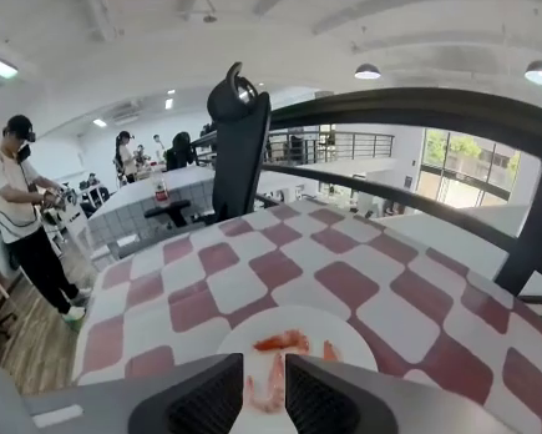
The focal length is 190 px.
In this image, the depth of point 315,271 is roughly 27.2 centimeters.
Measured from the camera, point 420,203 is 37.0 centimeters away.
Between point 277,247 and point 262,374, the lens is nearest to point 262,374.
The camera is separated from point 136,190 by 120.5 centimeters.
